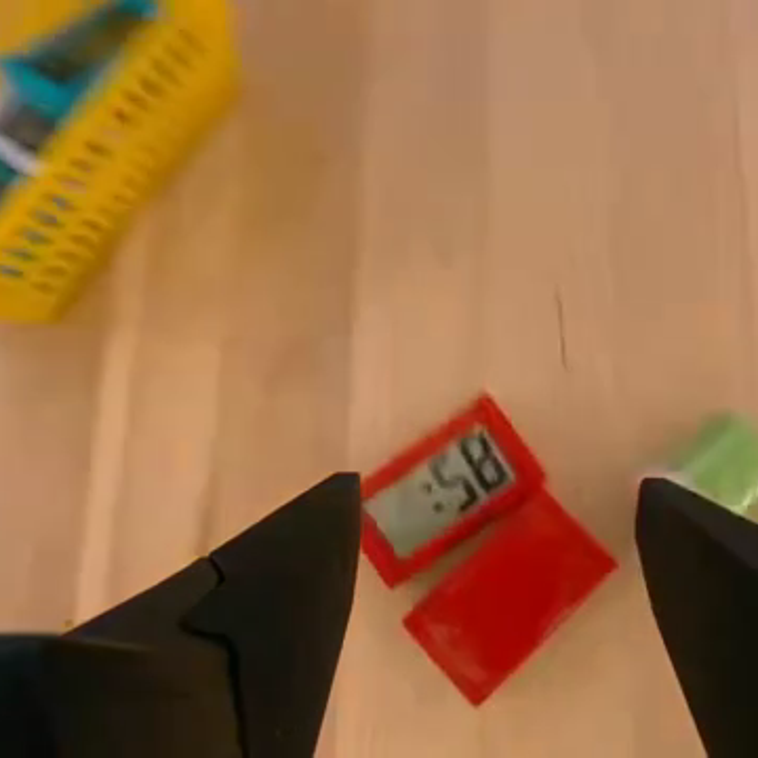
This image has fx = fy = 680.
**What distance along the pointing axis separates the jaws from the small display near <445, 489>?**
9.7 centimetres

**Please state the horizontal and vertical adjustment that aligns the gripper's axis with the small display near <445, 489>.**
left by 0.7 centimetres, down by 5.0 centimetres

